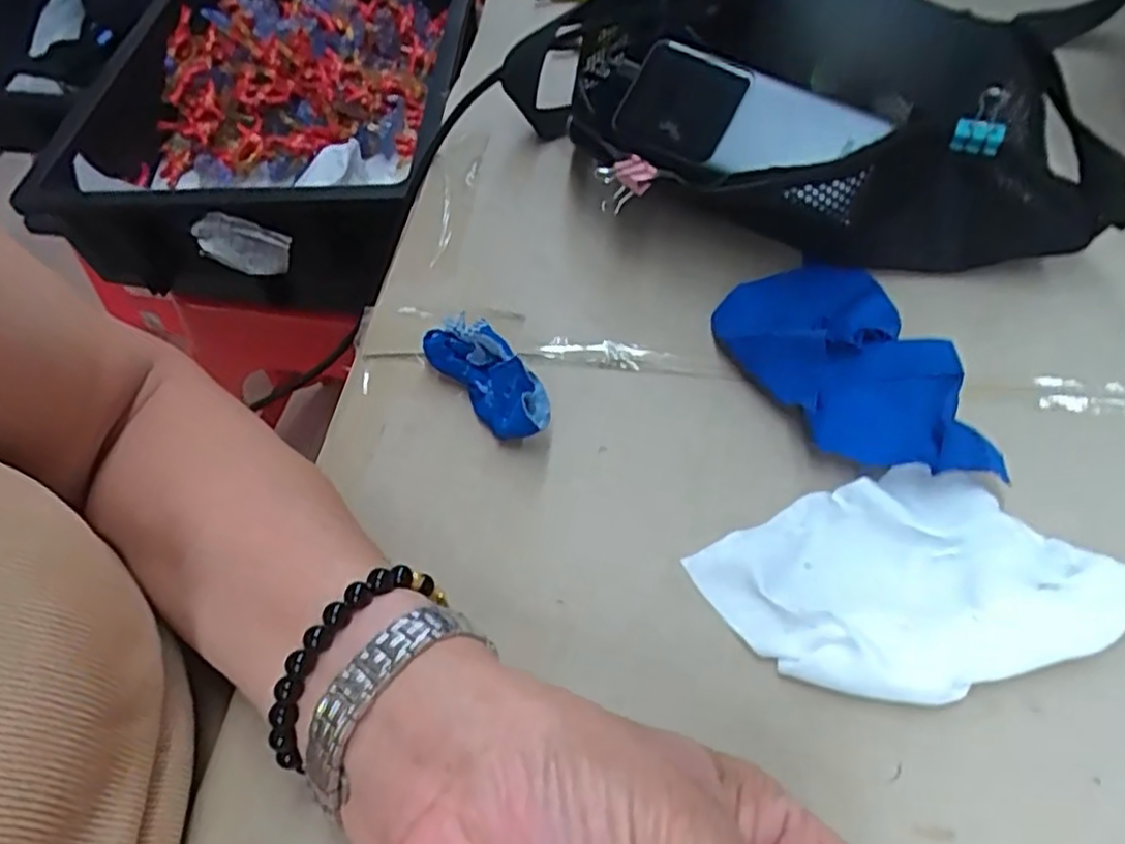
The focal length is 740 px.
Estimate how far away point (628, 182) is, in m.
0.324
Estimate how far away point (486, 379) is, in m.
0.298
